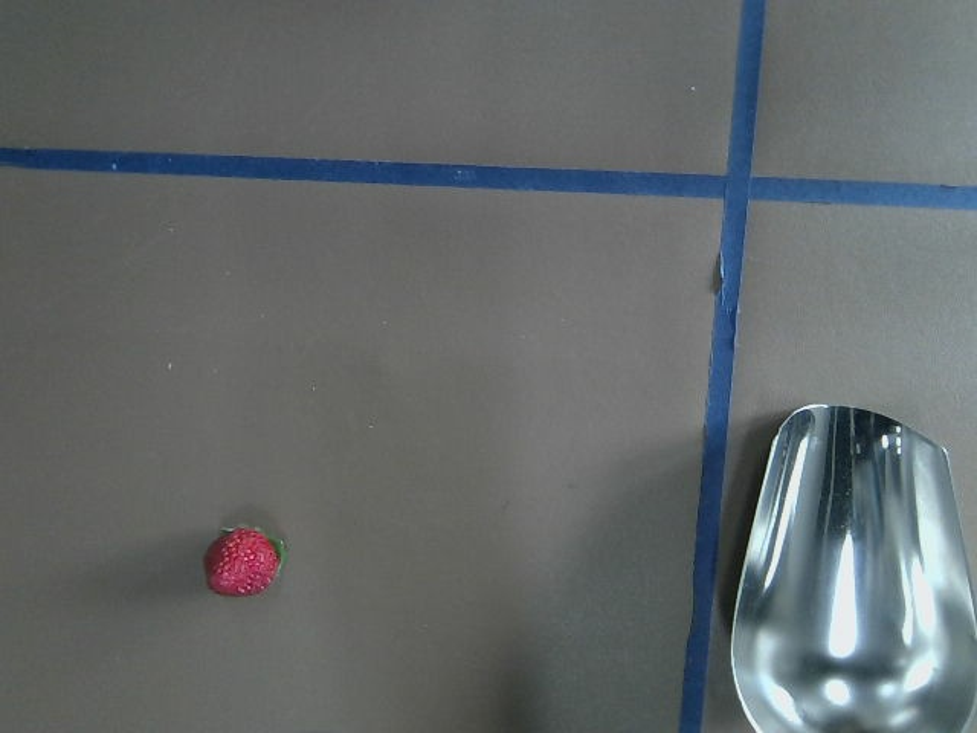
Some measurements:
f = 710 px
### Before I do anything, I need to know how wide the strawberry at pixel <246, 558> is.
Approximately 3.2 centimeters.

